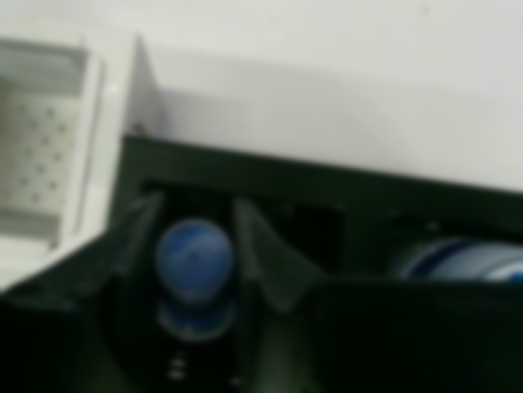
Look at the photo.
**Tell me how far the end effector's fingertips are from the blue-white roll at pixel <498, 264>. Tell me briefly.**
approx 9.2 cm

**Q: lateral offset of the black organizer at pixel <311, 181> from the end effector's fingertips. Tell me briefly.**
Something like 4.1 cm to the right.

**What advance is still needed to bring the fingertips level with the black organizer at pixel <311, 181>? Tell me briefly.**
1.9 cm forward.

